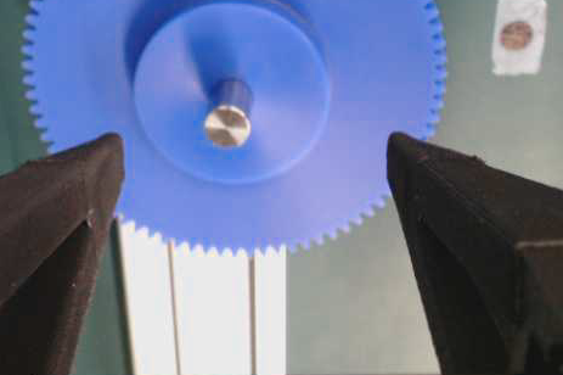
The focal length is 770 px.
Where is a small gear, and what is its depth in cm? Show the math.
Position in the image: (232, 20)
Edge pixels: (27, 30), (443, 87)
Apparent span = √((443 - 27)² + (87 - 30)²) = 420 px
Physical span ≈ 12.2 cm
Distance = focal length × physical span / apparent span = 770 × 12.2 / 420 = 22.4 cm
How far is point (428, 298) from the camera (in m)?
0.14
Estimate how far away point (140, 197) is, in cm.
24.6
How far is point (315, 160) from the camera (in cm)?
23.6
